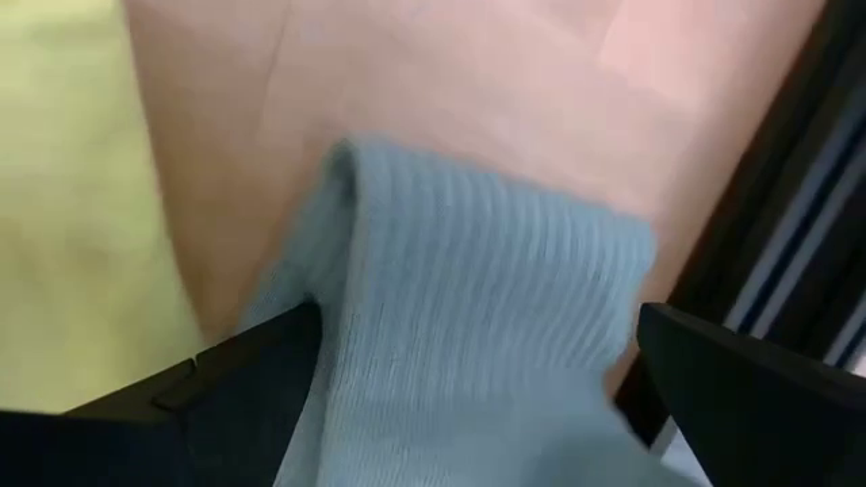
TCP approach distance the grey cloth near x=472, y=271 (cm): 1.0
